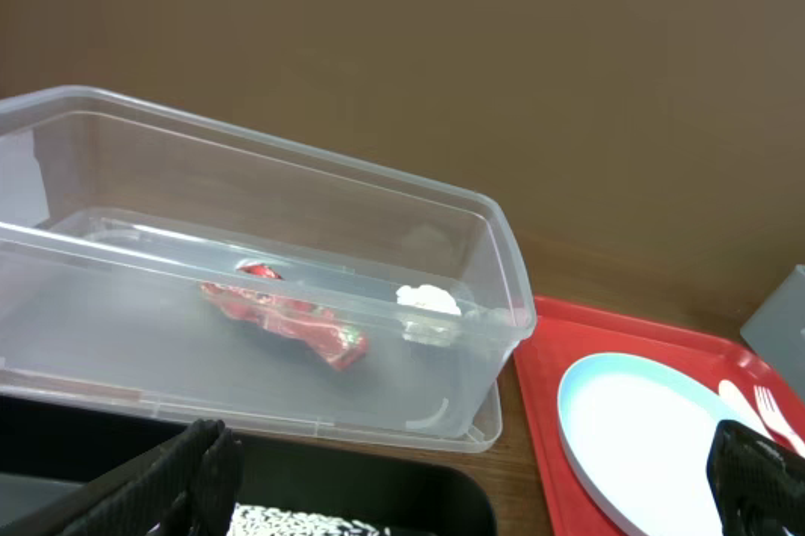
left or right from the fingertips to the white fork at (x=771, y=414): right
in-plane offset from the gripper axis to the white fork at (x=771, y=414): 27 centimetres right / 24 centimetres down
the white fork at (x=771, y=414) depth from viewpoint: 44 centimetres
